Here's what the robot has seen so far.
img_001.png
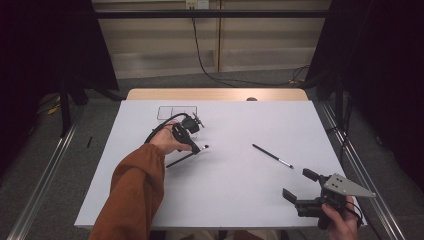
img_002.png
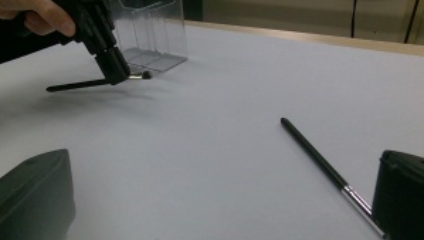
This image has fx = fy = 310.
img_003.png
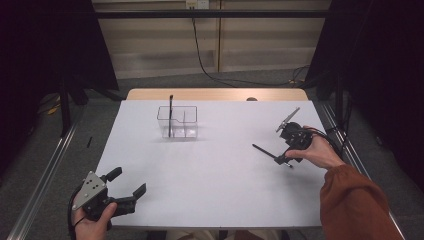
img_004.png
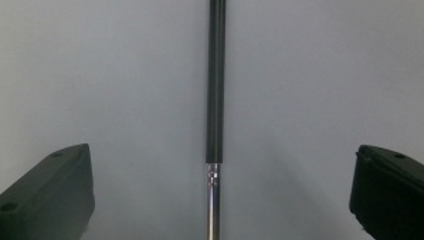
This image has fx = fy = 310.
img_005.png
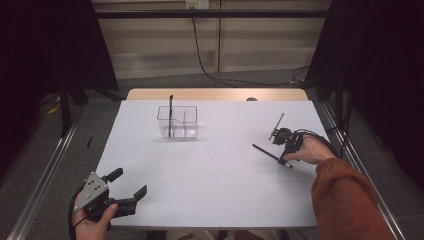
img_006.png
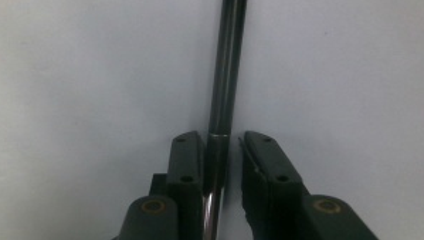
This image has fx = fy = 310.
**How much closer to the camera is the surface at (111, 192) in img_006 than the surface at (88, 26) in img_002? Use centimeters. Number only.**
22.7

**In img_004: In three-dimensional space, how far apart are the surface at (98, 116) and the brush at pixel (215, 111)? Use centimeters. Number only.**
5.4

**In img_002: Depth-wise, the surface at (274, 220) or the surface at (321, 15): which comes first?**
surface at (274, 220)

